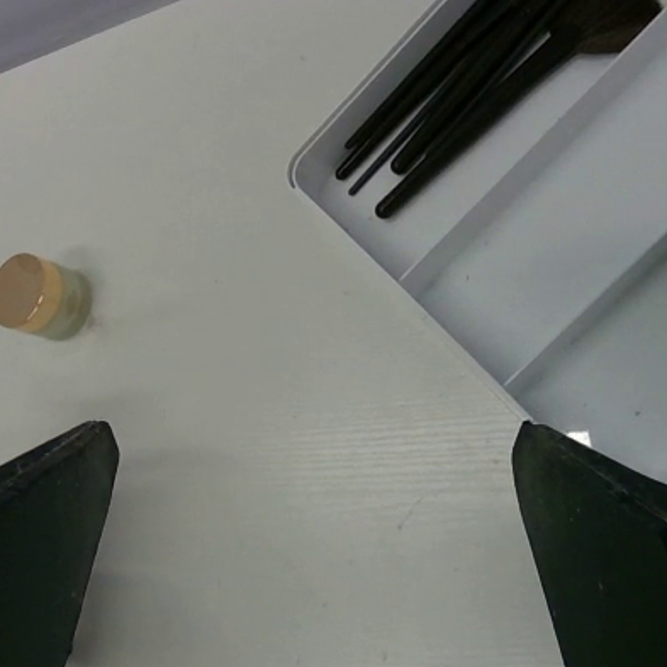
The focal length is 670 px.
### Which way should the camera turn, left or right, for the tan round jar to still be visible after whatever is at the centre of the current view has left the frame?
Left

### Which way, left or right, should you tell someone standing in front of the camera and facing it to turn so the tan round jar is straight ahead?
Right

